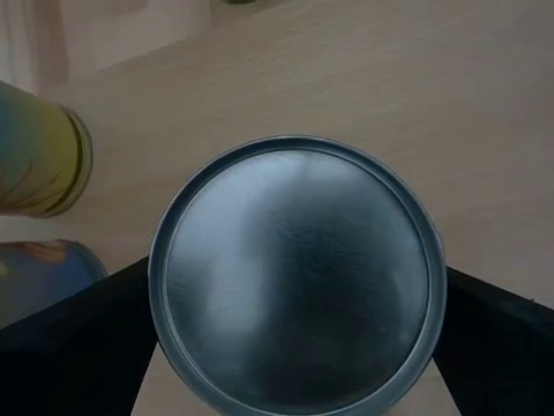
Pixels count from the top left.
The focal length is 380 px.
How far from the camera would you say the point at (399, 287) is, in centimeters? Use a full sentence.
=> The estimated depth of the point at (399, 287) from the camera is 8.2 cm.
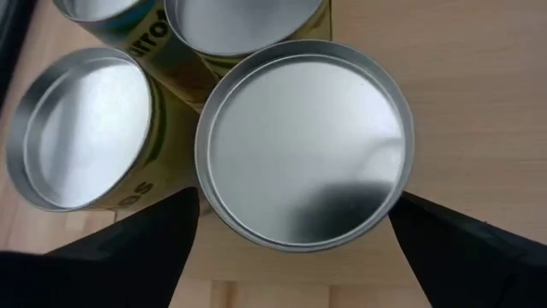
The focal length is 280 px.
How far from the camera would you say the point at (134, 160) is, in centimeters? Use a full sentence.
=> The estimated depth of the point at (134, 160) from the camera is 9.6 cm.
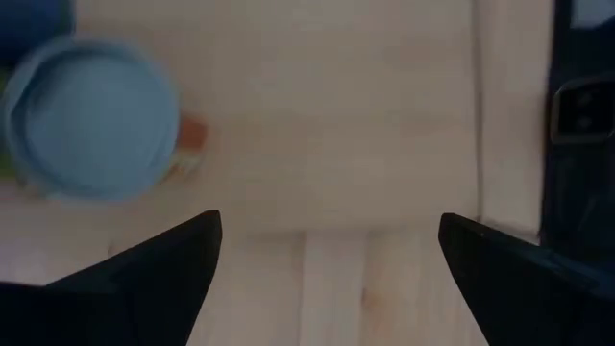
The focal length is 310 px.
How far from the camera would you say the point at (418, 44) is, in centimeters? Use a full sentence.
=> The estimated depth of the point at (418, 44) from the camera is 19.9 cm.
